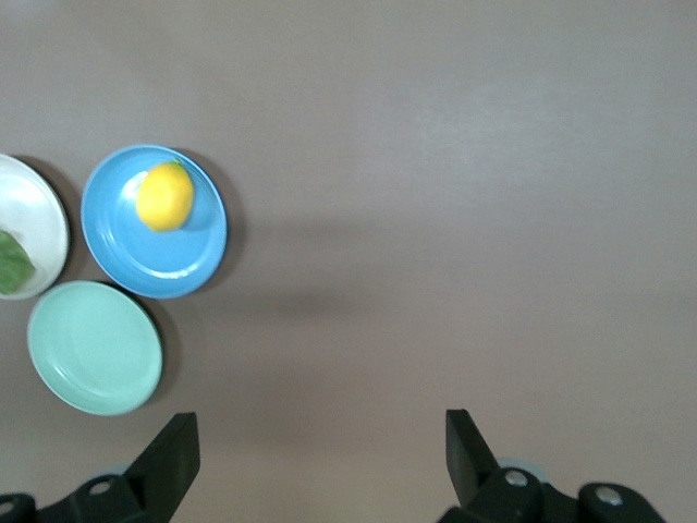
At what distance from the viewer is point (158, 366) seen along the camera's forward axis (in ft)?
1.97

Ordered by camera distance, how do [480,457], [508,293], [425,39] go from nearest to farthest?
1. [480,457]
2. [425,39]
3. [508,293]

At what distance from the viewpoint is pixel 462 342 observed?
554mm

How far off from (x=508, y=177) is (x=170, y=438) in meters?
0.48

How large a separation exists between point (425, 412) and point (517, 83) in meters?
0.43

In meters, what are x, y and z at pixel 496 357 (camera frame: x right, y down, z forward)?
(0.190, 0.125, 0.553)

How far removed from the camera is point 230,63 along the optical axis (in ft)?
1.72

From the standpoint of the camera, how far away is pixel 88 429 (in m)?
0.65

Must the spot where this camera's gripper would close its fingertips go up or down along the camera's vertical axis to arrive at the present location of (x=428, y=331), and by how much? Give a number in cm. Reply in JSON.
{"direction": "down", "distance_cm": 3.1}

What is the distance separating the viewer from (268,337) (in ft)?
1.92

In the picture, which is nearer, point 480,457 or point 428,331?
point 480,457

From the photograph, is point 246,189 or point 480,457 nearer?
point 480,457

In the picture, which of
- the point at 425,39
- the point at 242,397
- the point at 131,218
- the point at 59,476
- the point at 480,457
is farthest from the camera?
the point at 59,476

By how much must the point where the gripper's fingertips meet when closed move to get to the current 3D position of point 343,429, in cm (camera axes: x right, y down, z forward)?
(0.0, 17.8, 43.5)

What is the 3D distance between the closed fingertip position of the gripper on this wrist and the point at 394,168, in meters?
0.41

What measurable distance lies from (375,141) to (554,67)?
0.727 ft

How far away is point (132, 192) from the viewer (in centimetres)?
56.4

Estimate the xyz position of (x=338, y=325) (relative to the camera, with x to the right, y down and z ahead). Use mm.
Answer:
(-18, 84, 571)

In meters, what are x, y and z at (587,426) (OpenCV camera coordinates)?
(0.314, 0.217, 0.554)

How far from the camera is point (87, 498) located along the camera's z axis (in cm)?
9.9

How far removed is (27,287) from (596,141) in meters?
0.78

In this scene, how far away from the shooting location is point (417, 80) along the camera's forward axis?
0.50 metres

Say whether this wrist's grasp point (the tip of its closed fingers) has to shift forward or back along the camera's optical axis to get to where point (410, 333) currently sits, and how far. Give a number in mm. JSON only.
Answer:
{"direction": "forward", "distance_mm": 397}

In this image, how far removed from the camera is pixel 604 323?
0.53 m

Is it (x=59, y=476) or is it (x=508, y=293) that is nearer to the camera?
(x=508, y=293)

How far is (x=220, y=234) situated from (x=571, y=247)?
1.455 feet

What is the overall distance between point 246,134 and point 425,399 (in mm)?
424
